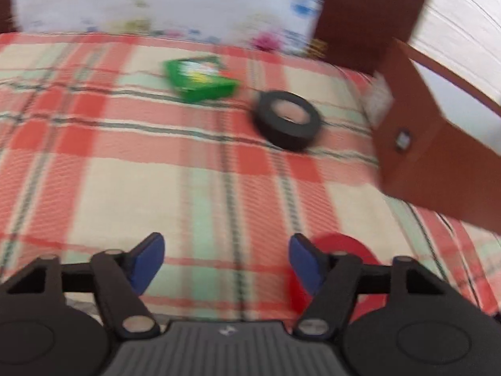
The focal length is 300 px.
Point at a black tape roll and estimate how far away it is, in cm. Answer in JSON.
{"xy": [284, 117], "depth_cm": 28.0}
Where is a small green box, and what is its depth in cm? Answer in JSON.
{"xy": [196, 78], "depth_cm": 28.7}
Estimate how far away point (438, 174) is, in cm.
22.8
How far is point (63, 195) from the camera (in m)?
0.188
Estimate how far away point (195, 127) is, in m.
0.262
